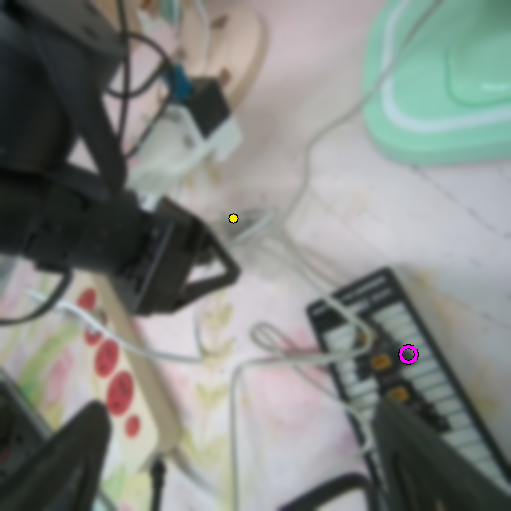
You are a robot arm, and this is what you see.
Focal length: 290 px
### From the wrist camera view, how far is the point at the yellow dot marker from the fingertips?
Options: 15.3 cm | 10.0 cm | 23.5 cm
23.5 cm

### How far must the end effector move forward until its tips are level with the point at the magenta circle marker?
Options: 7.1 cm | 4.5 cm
7.1 cm

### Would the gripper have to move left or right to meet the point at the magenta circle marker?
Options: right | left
right

